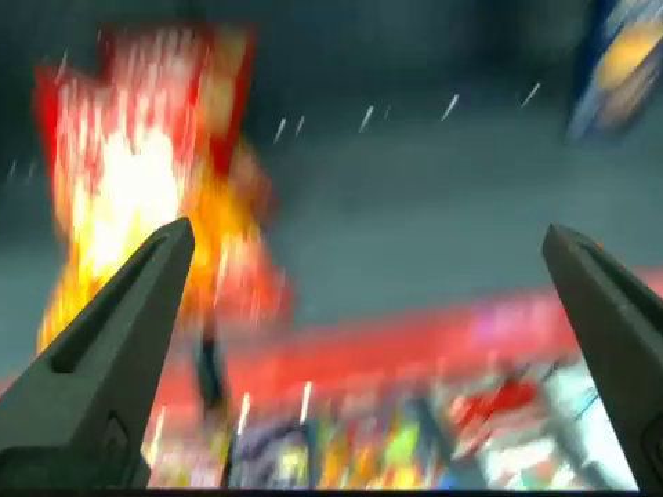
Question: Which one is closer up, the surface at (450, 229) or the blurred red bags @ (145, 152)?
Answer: blurred red bags @ (145, 152)

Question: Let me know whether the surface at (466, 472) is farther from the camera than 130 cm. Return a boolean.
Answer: False

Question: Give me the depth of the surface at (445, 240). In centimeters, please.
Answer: 34.1

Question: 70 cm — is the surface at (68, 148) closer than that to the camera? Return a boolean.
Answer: True

